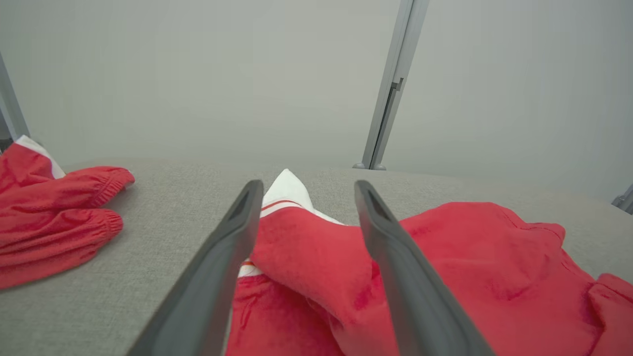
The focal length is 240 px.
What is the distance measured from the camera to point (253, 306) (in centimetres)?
18.1

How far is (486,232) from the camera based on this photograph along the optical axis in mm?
275

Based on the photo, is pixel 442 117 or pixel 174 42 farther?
pixel 442 117

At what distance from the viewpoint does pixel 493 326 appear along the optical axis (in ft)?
0.61

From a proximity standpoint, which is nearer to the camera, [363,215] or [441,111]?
[363,215]

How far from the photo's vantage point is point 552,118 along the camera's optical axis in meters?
0.71

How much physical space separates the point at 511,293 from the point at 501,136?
697mm

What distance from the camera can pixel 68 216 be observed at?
0.20 metres

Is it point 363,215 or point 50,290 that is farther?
point 50,290

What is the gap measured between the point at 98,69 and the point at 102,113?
11.5 centimetres

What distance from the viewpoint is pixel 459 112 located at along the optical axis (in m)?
0.69

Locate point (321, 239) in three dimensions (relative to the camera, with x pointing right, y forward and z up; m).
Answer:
(0.004, 0.182, -0.051)

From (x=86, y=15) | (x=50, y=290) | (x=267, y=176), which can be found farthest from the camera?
(x=86, y=15)

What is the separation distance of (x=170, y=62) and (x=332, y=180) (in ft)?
1.67

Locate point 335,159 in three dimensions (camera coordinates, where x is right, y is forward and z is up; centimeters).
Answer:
(5.7, 73.2, 3.8)

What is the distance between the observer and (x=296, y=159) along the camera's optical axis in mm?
719

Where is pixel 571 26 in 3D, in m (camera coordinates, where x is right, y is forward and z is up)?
(0.671, 0.588, 0.385)

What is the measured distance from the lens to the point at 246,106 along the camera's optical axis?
2.095ft

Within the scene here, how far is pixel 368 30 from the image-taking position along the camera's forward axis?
22.60 inches

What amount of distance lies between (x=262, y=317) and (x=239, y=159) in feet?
1.90

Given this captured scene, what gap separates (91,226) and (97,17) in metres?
0.59

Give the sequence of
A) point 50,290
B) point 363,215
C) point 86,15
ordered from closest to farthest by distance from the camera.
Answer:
1. point 363,215
2. point 50,290
3. point 86,15

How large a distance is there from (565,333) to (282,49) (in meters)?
0.65
